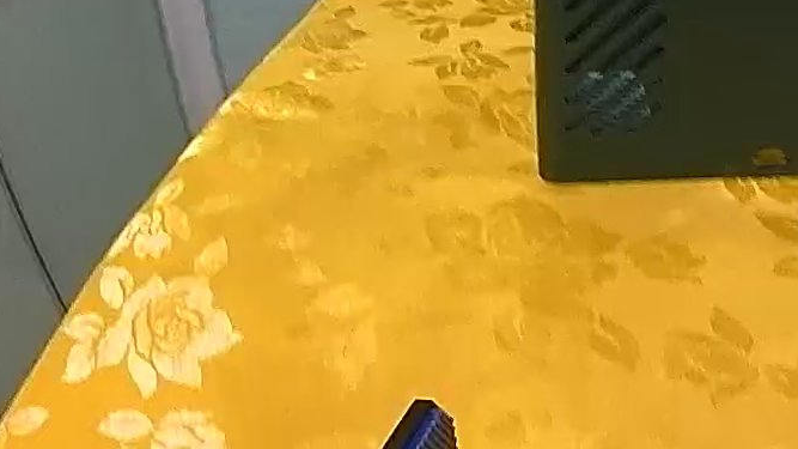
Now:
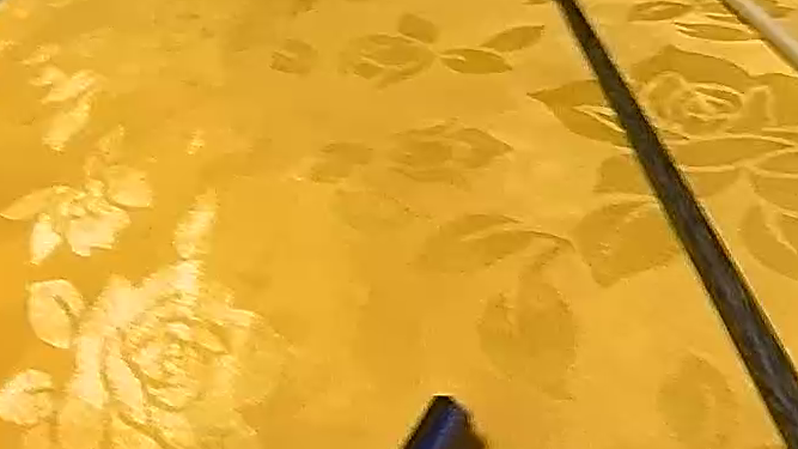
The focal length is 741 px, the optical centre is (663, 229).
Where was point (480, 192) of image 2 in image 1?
out of view
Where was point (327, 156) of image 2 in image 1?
out of view
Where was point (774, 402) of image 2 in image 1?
out of view
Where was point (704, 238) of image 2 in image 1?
out of view
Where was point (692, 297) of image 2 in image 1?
out of view
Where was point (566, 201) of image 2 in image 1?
out of view
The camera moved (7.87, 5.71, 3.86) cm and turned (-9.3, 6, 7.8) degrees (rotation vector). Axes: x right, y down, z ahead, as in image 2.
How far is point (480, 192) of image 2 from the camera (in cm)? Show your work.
Same point in image 1: out of view, so can't triangulate
Depth by eye ~ 17.2 cm
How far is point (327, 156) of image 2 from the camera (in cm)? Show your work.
Same point in image 1: out of view, so can't triangulate
Depth by eye ~ 18.0 cm
